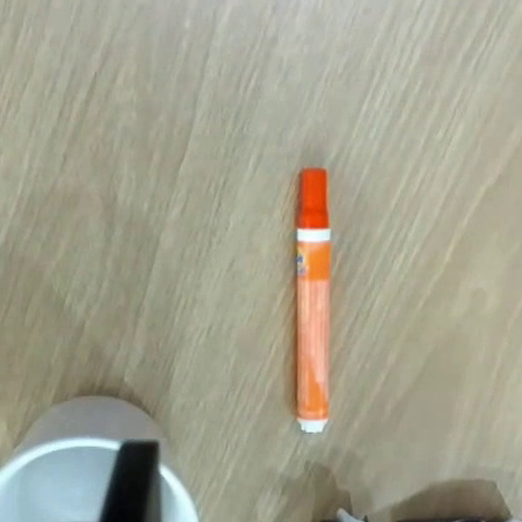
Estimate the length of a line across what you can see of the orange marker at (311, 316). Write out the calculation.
True size ≈ 13.1 cm
Edges: (310, 433), (313, 168)
Size in pixels = √((313 − 310)² + (433 − 168)²) = 265 px
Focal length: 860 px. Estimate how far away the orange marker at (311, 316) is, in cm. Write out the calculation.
Distance from the camera = focal length × true size ÷ size in pixels = 860 × 13.1 ÷ 265 = 42.5 cm
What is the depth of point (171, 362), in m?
0.434
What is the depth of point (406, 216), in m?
0.429
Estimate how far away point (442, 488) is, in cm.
47.8
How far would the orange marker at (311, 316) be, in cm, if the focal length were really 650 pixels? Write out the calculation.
Distance from the camera = focal length × true size ÷ size in pixels = 650 × 13.1 ÷ 265 = 32.1 cm
